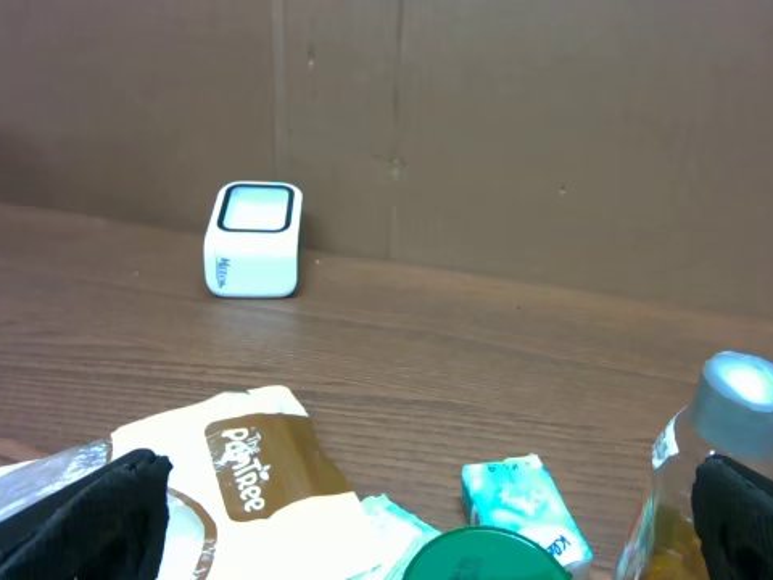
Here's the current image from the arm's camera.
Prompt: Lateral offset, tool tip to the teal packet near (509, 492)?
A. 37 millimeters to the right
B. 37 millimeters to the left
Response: A. 37 millimeters to the right

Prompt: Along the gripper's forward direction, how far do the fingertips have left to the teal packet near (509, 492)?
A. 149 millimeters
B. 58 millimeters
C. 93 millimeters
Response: A. 149 millimeters

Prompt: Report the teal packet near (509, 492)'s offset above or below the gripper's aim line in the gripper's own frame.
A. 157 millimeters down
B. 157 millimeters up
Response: A. 157 millimeters down

